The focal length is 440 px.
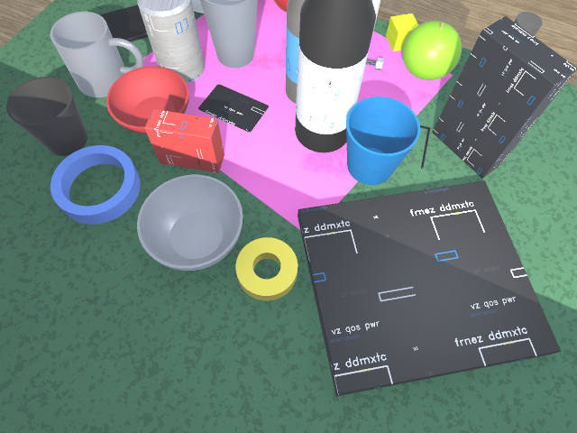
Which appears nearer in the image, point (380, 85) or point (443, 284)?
point (443, 284)

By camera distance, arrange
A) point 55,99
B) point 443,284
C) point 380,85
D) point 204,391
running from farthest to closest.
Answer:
point 380,85 → point 55,99 → point 443,284 → point 204,391

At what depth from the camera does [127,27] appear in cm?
68.6

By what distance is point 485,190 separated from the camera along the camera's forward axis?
547 mm

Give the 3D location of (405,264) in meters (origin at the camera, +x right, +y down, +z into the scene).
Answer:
(0.132, 0.055, 0.501)

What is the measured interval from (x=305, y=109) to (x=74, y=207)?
298 millimetres

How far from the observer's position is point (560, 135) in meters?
0.615

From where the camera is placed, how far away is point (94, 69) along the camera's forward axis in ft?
1.926

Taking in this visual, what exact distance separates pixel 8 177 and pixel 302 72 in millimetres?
399

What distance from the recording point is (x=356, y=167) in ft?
1.784

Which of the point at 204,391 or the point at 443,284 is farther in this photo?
the point at 443,284

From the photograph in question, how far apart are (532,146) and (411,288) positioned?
0.948 feet

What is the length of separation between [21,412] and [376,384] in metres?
0.358

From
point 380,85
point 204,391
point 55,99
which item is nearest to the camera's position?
point 204,391

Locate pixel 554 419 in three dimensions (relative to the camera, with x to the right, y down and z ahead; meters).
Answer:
(0.270, 0.206, 0.450)

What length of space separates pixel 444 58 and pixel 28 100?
0.543 metres

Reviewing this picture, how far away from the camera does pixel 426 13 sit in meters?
1.786

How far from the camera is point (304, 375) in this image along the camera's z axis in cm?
46.5

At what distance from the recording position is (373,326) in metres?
0.468

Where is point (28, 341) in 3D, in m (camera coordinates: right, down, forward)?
(-0.280, 0.134, 0.477)

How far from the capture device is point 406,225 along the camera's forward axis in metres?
0.523

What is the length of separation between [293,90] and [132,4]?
0.332 meters
